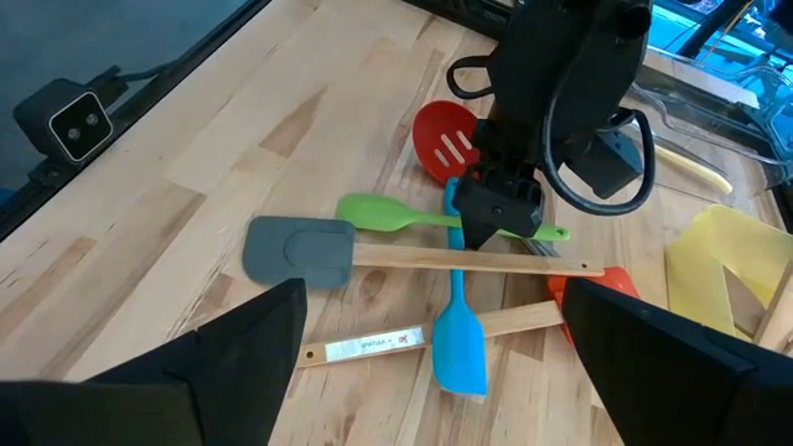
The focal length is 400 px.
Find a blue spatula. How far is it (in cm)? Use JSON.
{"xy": [462, 347], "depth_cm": 29.0}
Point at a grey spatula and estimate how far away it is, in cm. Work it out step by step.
Location: (299, 245)
Edges: (244, 249), (601, 269)
Apparent size = √((601 − 244)² + (269 − 249)²) = 358 px
Real size ≈ 30.1 cm
Depth = focal length × real size / apparent size = 400 × 30.1 / 358 = 33.6 cm
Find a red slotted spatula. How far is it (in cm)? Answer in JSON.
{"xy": [446, 140], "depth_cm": 40.9}
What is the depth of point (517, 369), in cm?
32.3
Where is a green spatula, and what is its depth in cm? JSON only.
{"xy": [384, 213], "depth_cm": 35.9}
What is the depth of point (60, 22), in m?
1.51
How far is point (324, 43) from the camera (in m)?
0.49
